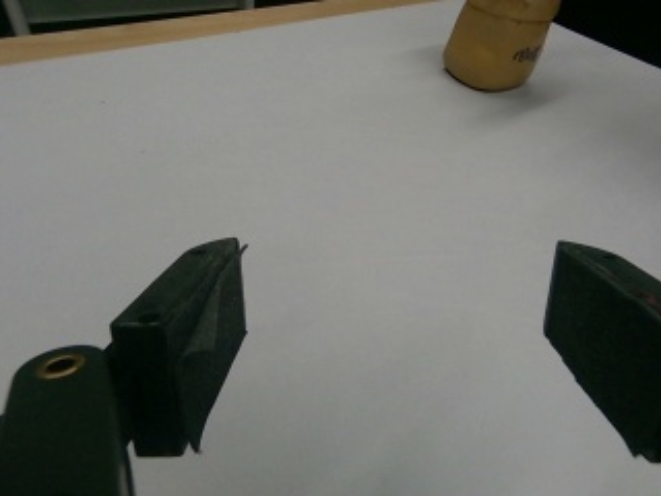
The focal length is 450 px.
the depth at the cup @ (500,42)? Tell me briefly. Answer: About 35.5 cm.
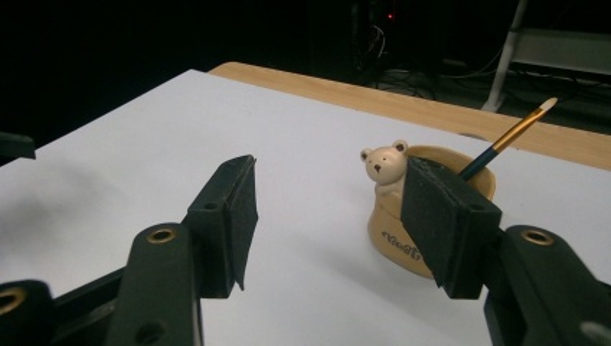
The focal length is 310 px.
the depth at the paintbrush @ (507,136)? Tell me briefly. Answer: About 20.0 cm.
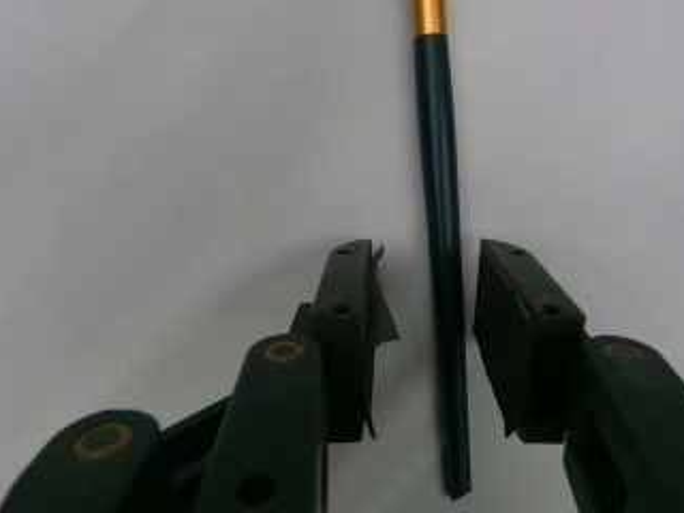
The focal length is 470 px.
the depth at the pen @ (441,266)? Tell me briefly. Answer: About 10.6 cm.
